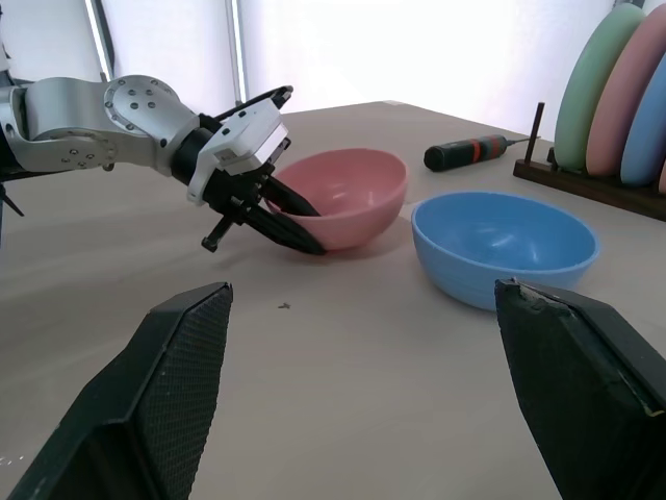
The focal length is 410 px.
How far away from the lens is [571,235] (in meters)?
0.314

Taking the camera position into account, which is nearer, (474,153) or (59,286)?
(59,286)

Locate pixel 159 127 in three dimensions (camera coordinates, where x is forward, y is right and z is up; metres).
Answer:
(0.304, -0.124, 0.091)

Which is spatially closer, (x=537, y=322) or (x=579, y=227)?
(x=537, y=322)

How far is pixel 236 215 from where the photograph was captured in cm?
32.9

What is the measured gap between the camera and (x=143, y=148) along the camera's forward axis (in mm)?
310

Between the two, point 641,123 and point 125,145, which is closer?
point 125,145

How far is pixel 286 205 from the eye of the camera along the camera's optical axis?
35.3cm

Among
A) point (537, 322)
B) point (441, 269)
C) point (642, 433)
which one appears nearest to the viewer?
point (642, 433)

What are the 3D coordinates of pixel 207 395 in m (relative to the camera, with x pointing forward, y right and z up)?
(0.083, -0.024, -0.029)

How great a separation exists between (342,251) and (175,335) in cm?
31.1

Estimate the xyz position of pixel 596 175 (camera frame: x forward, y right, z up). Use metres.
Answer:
(0.487, 0.323, 0.090)

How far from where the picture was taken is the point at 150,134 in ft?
0.993

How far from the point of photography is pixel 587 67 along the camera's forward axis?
44.7 cm

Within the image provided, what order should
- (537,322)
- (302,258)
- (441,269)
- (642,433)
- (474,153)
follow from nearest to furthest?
(642,433) < (537,322) < (441,269) < (302,258) < (474,153)

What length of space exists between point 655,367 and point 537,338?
2.1 cm

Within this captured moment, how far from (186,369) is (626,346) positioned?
7.2 centimetres

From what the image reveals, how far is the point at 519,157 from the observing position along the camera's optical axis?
2.035ft

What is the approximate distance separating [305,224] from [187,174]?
0.328 ft

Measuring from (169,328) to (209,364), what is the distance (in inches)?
0.67

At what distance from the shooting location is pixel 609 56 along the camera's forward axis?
0.437m

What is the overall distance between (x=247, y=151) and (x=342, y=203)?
155 millimetres

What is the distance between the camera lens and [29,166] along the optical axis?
292 mm
